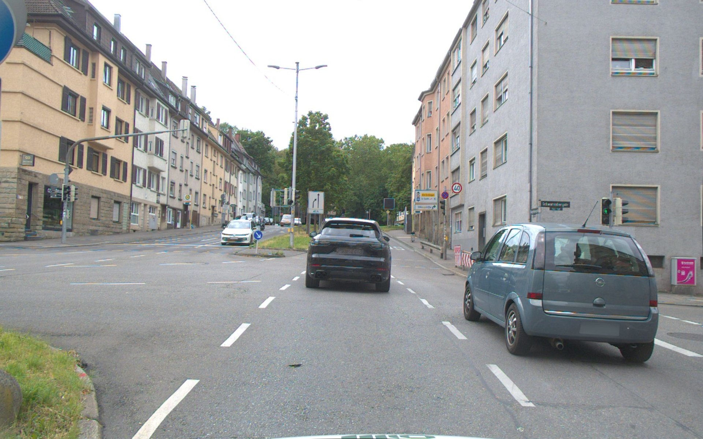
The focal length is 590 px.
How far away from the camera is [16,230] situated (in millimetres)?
31733

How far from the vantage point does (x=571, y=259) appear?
22.1ft

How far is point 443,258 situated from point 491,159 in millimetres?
6061

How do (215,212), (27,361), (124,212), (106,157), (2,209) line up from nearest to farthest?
(27,361)
(2,209)
(106,157)
(124,212)
(215,212)

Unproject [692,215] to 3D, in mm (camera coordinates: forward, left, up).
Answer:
(22045, -12501, 9)

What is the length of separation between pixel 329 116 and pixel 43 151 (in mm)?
22287

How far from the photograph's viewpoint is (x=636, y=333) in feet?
21.0

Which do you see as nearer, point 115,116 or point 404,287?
point 404,287

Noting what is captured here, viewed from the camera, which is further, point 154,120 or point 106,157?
point 154,120

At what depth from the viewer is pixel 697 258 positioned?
71.1ft

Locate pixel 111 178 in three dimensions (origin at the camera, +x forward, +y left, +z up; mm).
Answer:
(44208, 18401, 2645)

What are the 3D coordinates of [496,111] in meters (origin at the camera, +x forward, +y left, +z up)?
(28.87, -6.80, 4.88)

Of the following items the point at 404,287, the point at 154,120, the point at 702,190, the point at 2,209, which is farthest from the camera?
the point at 154,120

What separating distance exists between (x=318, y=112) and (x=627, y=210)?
102ft

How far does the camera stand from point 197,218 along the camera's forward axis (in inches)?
2753

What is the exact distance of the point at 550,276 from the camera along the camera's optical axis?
655cm

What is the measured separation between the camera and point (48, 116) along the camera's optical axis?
34962 millimetres

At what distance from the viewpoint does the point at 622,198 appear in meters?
22.3

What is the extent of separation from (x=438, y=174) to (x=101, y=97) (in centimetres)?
2514

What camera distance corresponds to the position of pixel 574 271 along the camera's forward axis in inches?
254

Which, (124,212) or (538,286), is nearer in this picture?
(538,286)

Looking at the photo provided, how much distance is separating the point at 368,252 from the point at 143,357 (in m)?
6.95

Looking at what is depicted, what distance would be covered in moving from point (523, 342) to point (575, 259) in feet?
3.70
